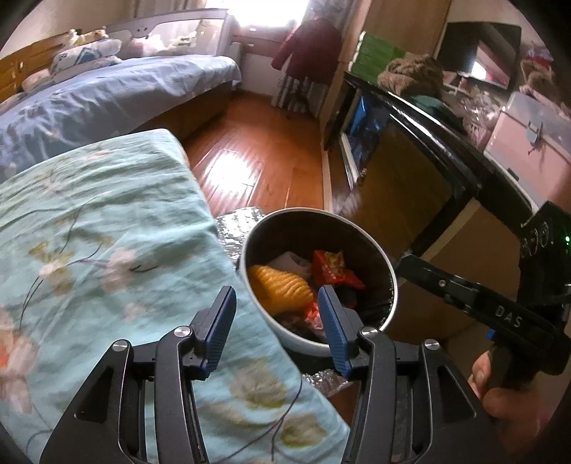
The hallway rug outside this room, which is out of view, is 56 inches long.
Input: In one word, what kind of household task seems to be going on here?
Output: Tidying
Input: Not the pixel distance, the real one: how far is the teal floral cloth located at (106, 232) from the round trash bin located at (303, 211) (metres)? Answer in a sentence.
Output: The vector from the teal floral cloth located at (106, 232) to the round trash bin located at (303, 211) has a length of 0.249 m.
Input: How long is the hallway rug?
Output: The hallway rug is 56 inches long.
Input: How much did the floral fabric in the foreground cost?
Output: I can't tell its price from a photo.
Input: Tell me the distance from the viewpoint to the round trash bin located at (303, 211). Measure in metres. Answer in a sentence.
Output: The z-distance from the camera to the round trash bin located at (303, 211) is 0.310 m.
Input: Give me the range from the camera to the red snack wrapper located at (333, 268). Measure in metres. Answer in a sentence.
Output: The estimated depth of the red snack wrapper located at (333, 268) from the camera is 0.303 m.
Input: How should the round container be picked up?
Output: Grip it by the rim and keep it upright so nothing inside spills out.
